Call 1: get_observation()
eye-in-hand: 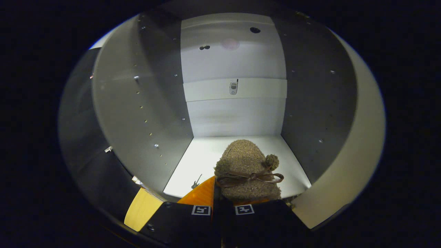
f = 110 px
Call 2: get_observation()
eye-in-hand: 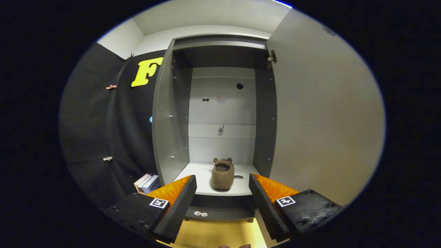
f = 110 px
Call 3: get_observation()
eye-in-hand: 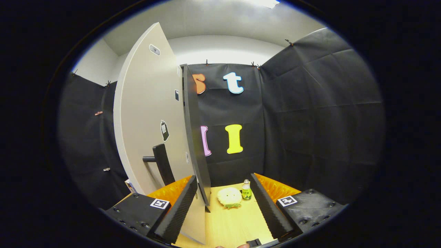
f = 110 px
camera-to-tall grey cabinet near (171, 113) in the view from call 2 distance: 37.0 cm
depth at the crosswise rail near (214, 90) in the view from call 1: 35.2 cm
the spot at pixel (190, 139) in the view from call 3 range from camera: 42.5 cm
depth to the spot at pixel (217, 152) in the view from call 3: 100.6 cm
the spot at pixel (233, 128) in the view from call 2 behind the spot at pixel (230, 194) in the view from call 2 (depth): 26.4 cm
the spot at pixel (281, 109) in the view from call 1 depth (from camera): 35.8 cm
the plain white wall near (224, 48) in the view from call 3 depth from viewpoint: 107.0 cm
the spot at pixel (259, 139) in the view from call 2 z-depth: 49.6 cm
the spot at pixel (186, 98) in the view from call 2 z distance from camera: 50.9 cm
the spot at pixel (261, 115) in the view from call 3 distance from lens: 110.4 cm
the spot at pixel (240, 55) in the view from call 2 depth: 36.6 cm
